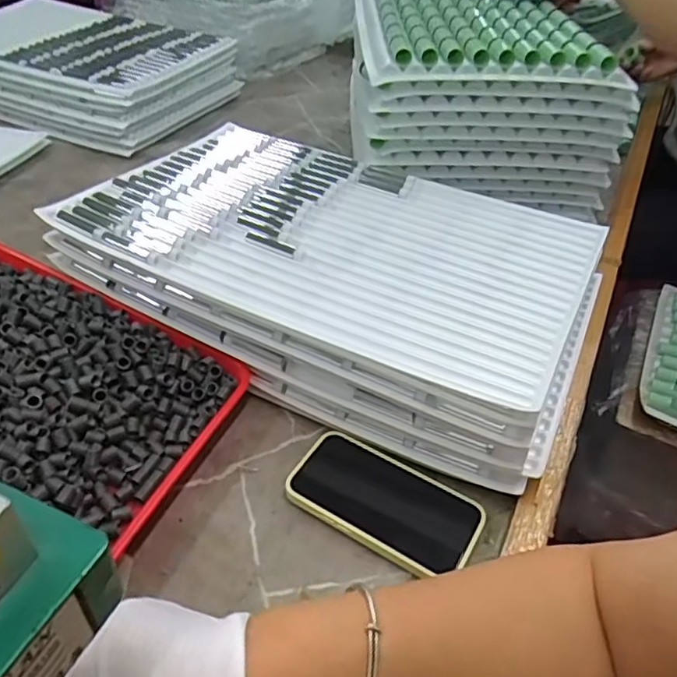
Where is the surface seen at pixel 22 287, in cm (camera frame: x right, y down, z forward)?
(-30.1, -4.9, 57.3)

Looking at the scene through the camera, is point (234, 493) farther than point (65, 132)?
No

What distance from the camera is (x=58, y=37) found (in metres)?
1.068

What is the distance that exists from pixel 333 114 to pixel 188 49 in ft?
0.937

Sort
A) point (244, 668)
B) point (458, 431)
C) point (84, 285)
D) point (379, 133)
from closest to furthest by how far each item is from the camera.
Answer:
point (244, 668)
point (458, 431)
point (84, 285)
point (379, 133)

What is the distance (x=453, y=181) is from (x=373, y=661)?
0.595m

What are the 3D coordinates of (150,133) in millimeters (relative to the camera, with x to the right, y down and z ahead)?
(-300, -328, 953)

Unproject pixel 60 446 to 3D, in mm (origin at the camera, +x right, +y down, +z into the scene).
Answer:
(-216, 83, 468)

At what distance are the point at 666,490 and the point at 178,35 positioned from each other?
1138mm

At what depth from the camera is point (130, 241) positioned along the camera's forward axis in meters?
0.561

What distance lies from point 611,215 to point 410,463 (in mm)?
530

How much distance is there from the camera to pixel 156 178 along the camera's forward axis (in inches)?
25.53

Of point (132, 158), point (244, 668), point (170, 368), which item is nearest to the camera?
point (244, 668)

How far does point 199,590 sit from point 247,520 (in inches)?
2.48

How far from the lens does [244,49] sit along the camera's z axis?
1133mm

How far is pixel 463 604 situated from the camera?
12.79 inches

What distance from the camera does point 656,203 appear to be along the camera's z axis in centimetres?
102.2

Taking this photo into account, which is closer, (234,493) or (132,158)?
(234,493)

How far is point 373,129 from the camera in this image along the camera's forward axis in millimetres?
712

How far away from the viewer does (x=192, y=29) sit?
1.157 meters

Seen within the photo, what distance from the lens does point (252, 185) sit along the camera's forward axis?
665 mm

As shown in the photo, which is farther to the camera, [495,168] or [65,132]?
[65,132]

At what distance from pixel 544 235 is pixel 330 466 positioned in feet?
1.061
